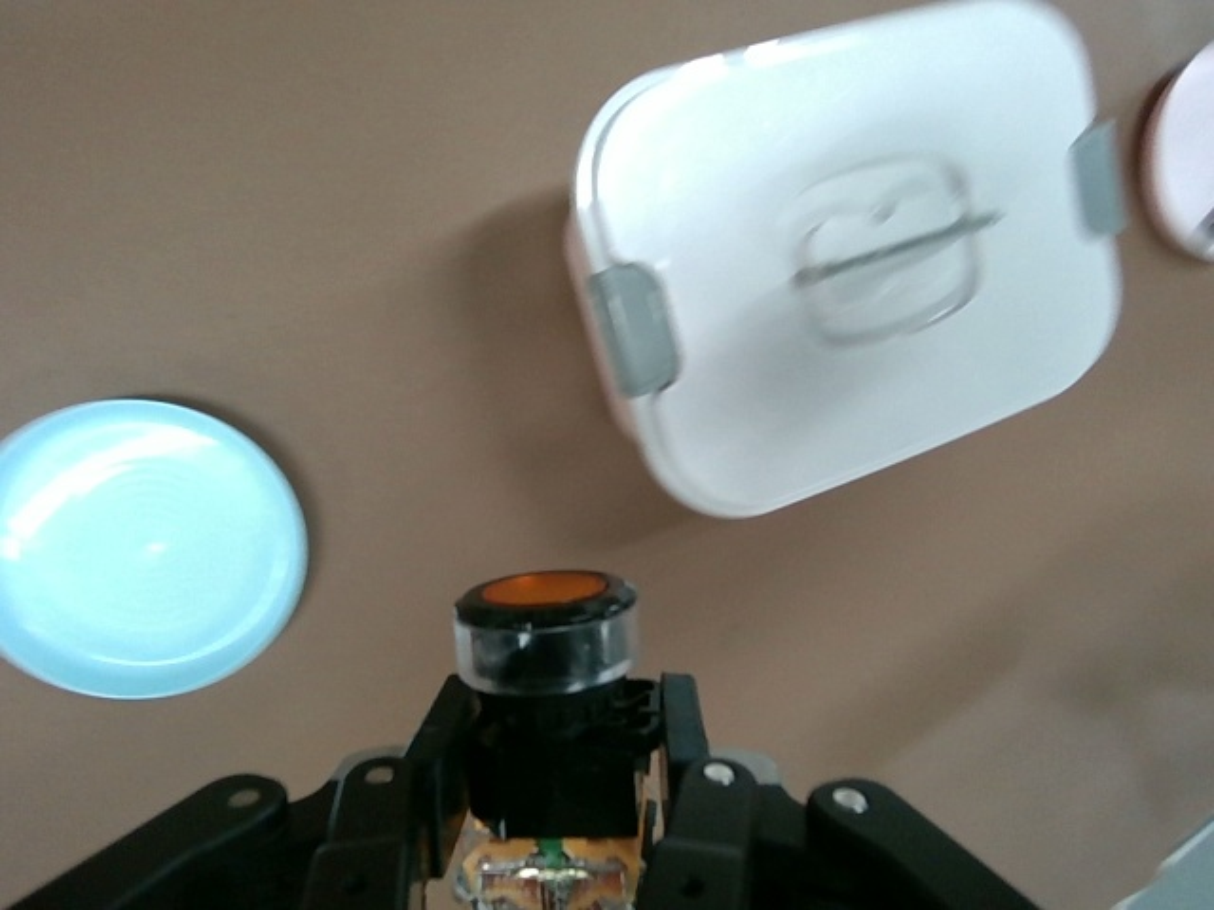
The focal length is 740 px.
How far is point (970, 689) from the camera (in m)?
0.665
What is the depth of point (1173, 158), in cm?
63.3
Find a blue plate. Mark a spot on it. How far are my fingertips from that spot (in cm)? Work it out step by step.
Where the fingertips would meet: at (566, 741), depth ≈ 16.4 cm
Blue plate: at (154, 539), depth ≈ 45.4 cm
Ahead = object depth - fingertip depth = 45.4 - 16.4 = 29.0 cm
Right of the fingertips ≈ -27.5 cm
Down from the fingertips ≈ -1.5 cm
Total distance = √(ahead² + right² + down²) = √(29.0² + (-27.5)² + (-1.5)²) = 40.0 cm
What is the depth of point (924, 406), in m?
0.433
